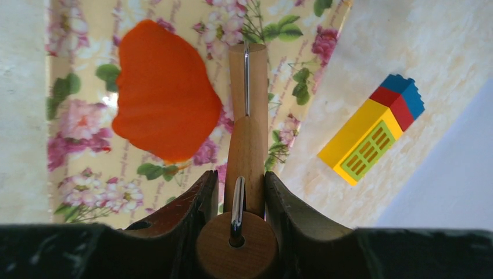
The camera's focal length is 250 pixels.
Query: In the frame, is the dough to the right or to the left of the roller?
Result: left
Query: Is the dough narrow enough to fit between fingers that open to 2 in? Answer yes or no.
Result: No
